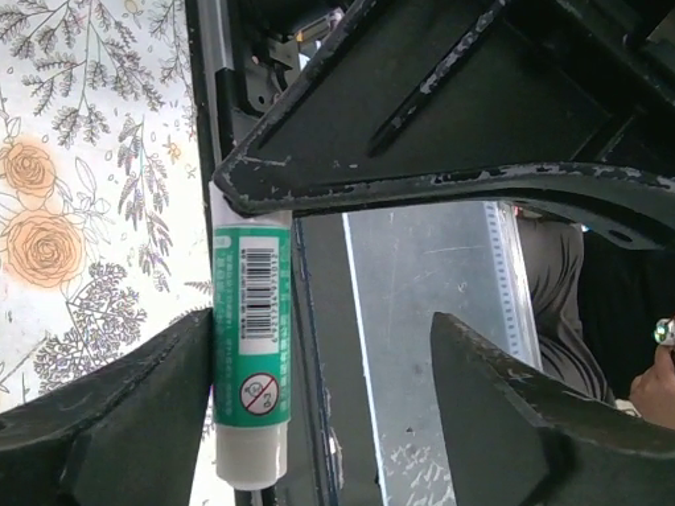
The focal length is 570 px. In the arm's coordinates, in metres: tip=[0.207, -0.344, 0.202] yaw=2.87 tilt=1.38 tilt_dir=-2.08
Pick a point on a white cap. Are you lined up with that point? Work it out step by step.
White cap: at (251, 447)
Where the gripper would land if it went straight down: (10, 393)
Error right in the picture ≈ -0.013 m, after correcting for the viewing angle (in raw pixels, the point is right of the landing spot)
Error up in the picture ≈ -0.031 m
Picture right, in the arm's axes = (cos(yaw), sin(yaw)) = (cos(2.87), sin(2.87)) = (-0.963, 0.268)
Picture up, in the arm's axes = (-sin(yaw), cos(yaw)) = (-0.268, -0.963)
Move = error right × picture right + error up × picture up = -0.013 × (-0.963, 0.268) + (-0.031) × (-0.268, -0.963) = (0.021, 0.026) m
Goal = tip + move = (0.207, -0.344) + (0.021, 0.026) = (0.228, -0.318) m
Distance to move = √(0.021² + 0.026²) = 0.033 m
Lined up (within 0.02 m)? 0.033 ≥ 0.02, so no
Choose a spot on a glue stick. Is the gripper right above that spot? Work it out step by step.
Glue stick: at (251, 271)
Where the gripper would land if it went straight down: (10, 393)
Error right in the picture ≈ -0.026 m, after correcting for the viewing angle (in raw pixels, the point is right of the landing spot)
Error up in the picture ≈ 0.007 m
Picture right, in the arm's axes = (cos(yaw), sin(yaw)) = (cos(2.87), sin(2.87)) = (-0.963, 0.268)
Picture up, in the arm's axes = (-sin(yaw), cos(yaw)) = (-0.268, -0.963)
Move = error right × picture right + error up × picture up = -0.026 × (-0.963, 0.268) + 0.007 × (-0.268, -0.963) = (0.023, -0.014) m
Goal = tip + move = (0.207, -0.344) + (0.023, -0.014) = (0.230, -0.358) m
Distance to move = √(0.023² + (-0.014)²) = 0.027 m
Lined up (within 0.02 m)? 0.027 ≥ 0.02, so no
